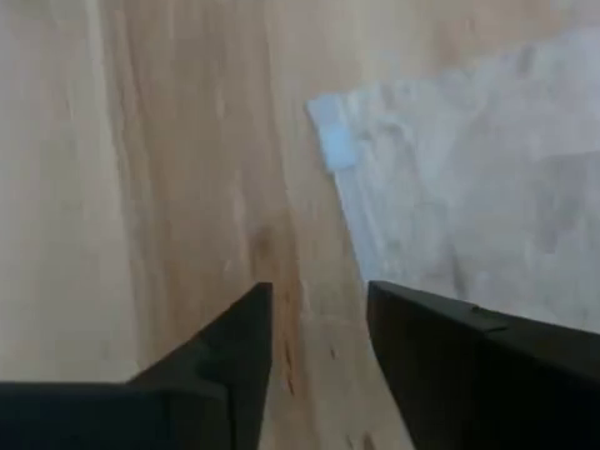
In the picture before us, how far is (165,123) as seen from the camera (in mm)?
130

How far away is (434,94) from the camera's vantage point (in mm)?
138

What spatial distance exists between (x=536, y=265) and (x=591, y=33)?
84 millimetres

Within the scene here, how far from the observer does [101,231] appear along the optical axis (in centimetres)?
12.5

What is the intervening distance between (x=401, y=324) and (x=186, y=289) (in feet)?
0.225

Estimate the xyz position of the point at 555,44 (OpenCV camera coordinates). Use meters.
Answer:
(0.088, -0.062, 0.143)

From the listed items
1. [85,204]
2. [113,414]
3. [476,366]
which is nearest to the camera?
[113,414]

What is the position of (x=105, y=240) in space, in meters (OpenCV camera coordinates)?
(-0.062, 0.005, 0.125)

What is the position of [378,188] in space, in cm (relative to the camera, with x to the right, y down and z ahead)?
(2.5, -1.2, 13.3)

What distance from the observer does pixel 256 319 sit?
0.083 m

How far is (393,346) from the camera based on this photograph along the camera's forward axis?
0.306 feet

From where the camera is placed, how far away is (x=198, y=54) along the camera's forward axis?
0.133 m

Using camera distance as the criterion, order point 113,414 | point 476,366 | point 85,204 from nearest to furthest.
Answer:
point 113,414 < point 476,366 < point 85,204

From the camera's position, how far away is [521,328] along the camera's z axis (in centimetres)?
6.5

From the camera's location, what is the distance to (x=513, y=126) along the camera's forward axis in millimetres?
139

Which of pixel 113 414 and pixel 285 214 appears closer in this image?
pixel 113 414

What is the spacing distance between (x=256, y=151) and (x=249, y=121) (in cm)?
1.0

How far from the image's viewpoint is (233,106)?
13.2 centimetres

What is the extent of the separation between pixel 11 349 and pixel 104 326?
0.029 m

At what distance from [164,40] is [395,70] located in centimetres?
7.8

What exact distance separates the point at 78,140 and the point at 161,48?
41mm

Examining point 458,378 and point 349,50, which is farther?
point 349,50

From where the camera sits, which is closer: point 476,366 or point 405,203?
point 476,366
